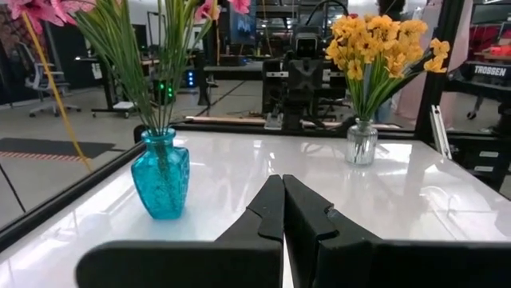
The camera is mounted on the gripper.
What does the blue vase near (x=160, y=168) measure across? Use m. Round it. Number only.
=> 0.08
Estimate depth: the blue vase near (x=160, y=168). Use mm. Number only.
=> 360
